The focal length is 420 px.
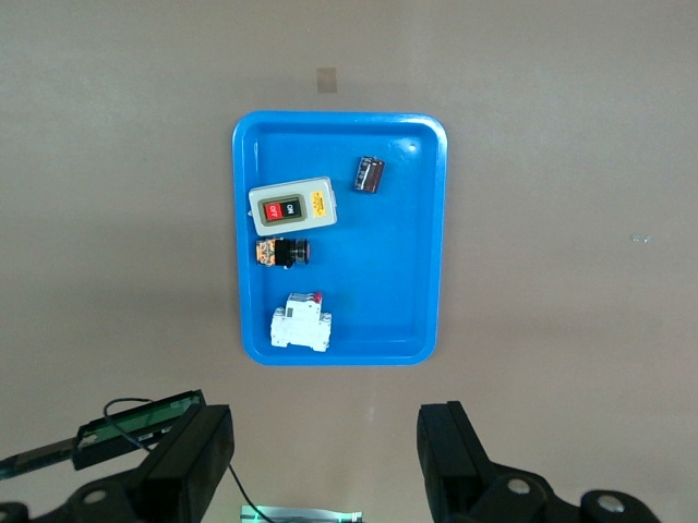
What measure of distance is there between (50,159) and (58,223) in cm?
8.3

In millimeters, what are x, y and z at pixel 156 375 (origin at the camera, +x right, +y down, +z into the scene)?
(-285, 159, 611)

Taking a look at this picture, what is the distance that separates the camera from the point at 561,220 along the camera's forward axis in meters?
0.57

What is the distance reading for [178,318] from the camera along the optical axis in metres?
0.59

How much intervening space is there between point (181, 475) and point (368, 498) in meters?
0.64

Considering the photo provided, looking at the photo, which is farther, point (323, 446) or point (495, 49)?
point (323, 446)

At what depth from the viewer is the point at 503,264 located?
58.7cm

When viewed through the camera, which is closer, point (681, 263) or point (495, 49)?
point (495, 49)

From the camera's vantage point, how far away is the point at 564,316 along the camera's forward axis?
608mm

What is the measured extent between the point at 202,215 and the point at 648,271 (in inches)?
24.61

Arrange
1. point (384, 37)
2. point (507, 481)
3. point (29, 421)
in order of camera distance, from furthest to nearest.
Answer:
point (29, 421) → point (384, 37) → point (507, 481)

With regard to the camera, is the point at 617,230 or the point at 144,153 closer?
the point at 144,153

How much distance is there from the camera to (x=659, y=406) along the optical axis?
2.126 ft

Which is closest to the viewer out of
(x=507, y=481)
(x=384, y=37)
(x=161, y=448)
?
(x=507, y=481)

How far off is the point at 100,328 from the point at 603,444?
77.9 centimetres

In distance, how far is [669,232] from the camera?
58.3 cm

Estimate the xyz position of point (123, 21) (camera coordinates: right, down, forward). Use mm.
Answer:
(-273, -293, 500)

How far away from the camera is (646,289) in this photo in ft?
1.98

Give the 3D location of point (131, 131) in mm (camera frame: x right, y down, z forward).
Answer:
(-280, -171, 531)

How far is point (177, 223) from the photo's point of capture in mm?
560

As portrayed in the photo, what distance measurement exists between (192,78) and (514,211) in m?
0.45

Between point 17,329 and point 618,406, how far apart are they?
892 millimetres

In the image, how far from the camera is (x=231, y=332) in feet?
1.96
